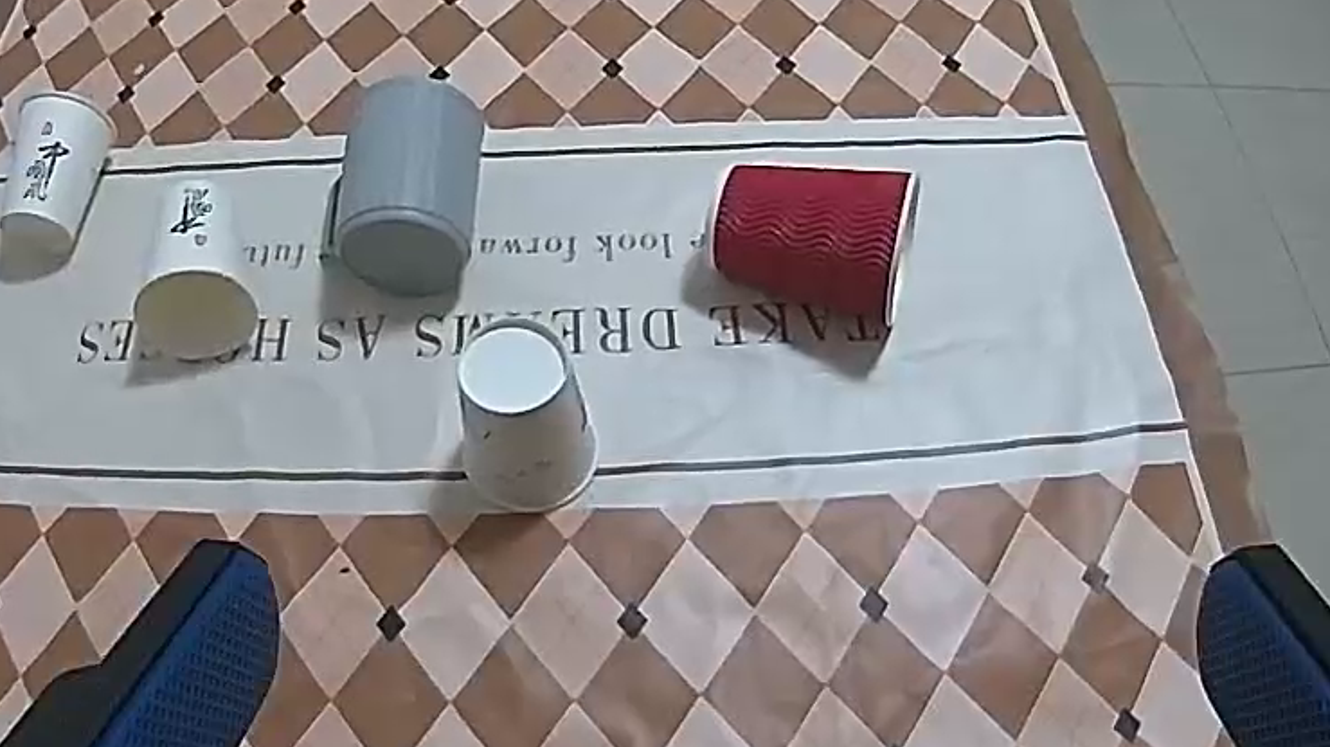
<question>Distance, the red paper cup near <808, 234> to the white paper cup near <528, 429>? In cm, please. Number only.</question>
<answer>19.1</answer>
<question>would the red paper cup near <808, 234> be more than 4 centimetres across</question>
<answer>Yes</answer>
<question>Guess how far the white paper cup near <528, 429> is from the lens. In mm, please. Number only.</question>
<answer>518</answer>
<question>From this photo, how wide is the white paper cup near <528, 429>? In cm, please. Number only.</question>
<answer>6.1</answer>
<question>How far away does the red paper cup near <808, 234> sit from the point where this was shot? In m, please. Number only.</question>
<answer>0.610</answer>
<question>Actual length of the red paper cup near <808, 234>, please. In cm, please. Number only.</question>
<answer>11.0</answer>
